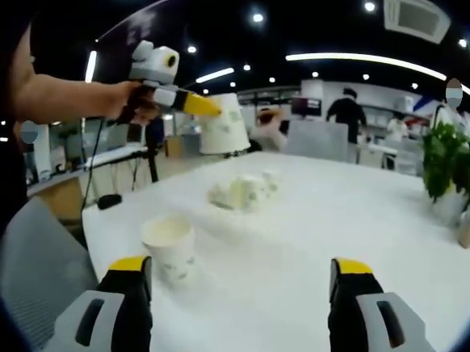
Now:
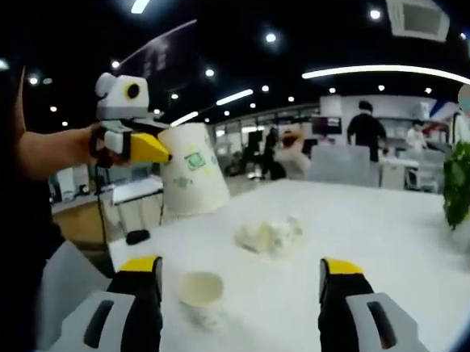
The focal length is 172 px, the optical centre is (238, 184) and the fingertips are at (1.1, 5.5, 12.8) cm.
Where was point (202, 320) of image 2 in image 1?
[169, 270]
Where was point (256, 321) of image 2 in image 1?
[229, 275]
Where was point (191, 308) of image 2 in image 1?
[157, 252]
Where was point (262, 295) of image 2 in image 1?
[236, 248]
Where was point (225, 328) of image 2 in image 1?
[196, 283]
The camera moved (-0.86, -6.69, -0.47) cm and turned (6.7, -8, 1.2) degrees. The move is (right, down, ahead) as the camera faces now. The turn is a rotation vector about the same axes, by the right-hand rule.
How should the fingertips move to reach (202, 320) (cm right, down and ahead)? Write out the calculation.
Match in image 1: (169, 270)
Lens distortion: too large to triangulate
Depth: about 19.0 cm
Right of the camera: about -5.3 cm
Down from the camera: about 20.0 cm
From the fingertips = (right, down, depth) - fingertips = (-5.3, 20.0, 19.0) - (1.1, 5.5, 12.8) = (-6.4, 14.5, 6.2) cm
Is that point where the fingertips would close? no
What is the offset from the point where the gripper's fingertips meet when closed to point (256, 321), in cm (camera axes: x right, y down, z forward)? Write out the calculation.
Match in image 1: (229, 275)
Lens distortion: too large to triangulate
Depth: about 21.7 cm
Right of the camera: about 3.0 cm
Down from the camera: about 22.9 cm
From the fingertips = (right, down, depth) - fingertips = (3.0, 22.9, 21.7) - (1.1, 5.5, 12.8) = (1.9, 17.4, 8.9) cm
Is that point where the fingertips would close? no
